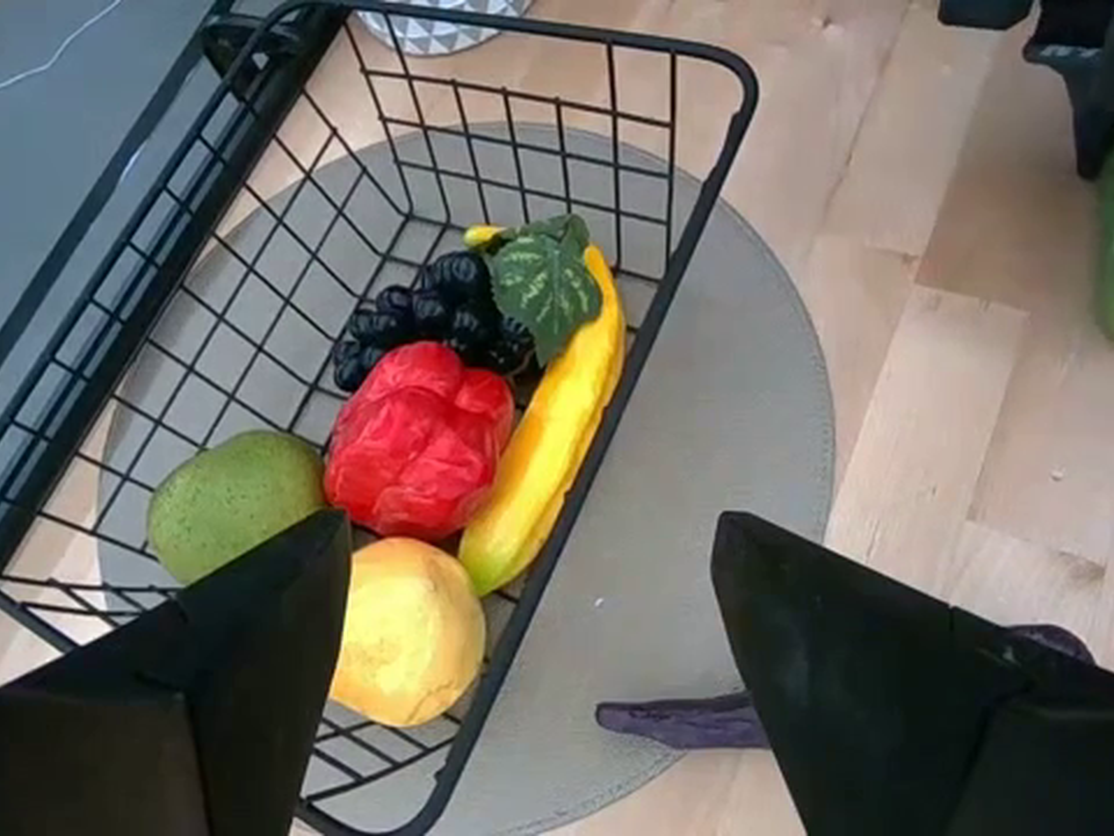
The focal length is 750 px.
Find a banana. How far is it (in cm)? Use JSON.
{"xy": [551, 442], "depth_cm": 31.6}
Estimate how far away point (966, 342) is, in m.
0.343
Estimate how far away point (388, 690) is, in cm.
26.2
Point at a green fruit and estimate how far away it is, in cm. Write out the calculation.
Location: (235, 502)
Edges: (148, 545), (315, 449)
Apparent span = sqrt((315 - 148)^2 + (545 - 449)^2) = 193 px
Physical span: about 8.2 cm
Depth = focal length * physical span / apparent span = 750 * 8.2 / 193 = 31.9 cm
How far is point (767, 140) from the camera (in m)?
0.423
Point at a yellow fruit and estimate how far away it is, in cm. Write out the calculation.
Location: (407, 632)
Edges: (398, 728), (427, 544)
Apparent span = sqrt((427 - 398)^2 + (728 - 544)^2) = 186 px
Physical span: about 6.6 cm
Depth = focal length * physical span / apparent span = 750 * 6.6 / 186 = 26.6 cm
